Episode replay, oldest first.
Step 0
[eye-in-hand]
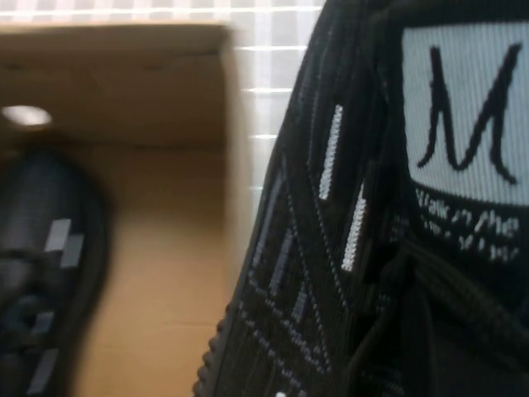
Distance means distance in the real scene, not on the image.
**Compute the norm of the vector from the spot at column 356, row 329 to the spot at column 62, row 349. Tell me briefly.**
That's roughly 9.3 in.

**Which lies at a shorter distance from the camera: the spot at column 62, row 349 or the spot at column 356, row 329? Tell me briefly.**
Looks like the spot at column 356, row 329.

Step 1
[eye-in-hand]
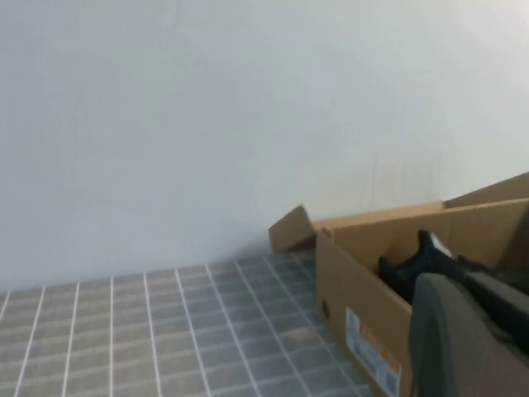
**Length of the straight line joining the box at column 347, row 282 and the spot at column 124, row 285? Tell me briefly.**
Looks like 14.9 in.

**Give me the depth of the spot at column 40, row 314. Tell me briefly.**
Estimated at 27.6 in.

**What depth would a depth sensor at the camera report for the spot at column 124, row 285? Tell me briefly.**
30.3 in, roughly.

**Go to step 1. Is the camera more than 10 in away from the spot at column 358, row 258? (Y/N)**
Y

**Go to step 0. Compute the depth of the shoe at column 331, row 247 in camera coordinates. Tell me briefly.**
The shoe at column 331, row 247 sits about 5.0 in away.

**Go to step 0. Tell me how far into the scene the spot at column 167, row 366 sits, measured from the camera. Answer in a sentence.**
The camera is 13.3 in from the spot at column 167, row 366.

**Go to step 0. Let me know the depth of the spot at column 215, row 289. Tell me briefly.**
The spot at column 215, row 289 sits about 14.1 in away.

